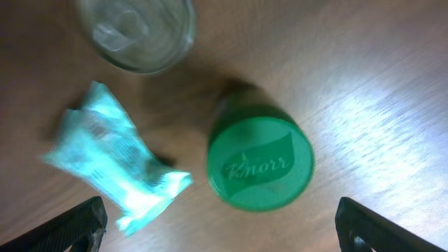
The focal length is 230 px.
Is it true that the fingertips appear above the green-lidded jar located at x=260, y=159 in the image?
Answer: No.
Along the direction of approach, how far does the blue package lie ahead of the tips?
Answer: Approximately 8.9 cm.
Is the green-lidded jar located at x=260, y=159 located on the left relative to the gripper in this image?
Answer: No.
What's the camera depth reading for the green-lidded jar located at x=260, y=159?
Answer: Approximately 13.6 cm.
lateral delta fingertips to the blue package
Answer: Left: 10.0 cm.
